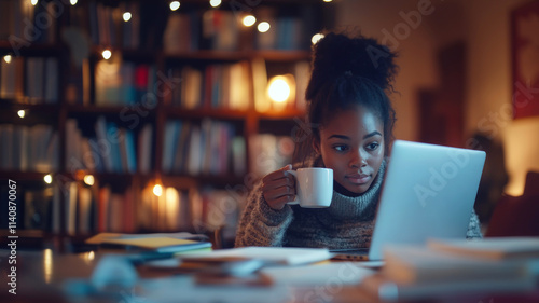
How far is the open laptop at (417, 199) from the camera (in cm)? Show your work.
Edges: (333, 256), (485, 153)
True span ≈ 33.5 cm
Apparent span = √((485 - 333)² + (256 - 153)²) = 184 px
Focal length ≈ 490 px
Distance = focal length × true span / apparent span = 490 × 33.5 / 184 = 89.2 cm
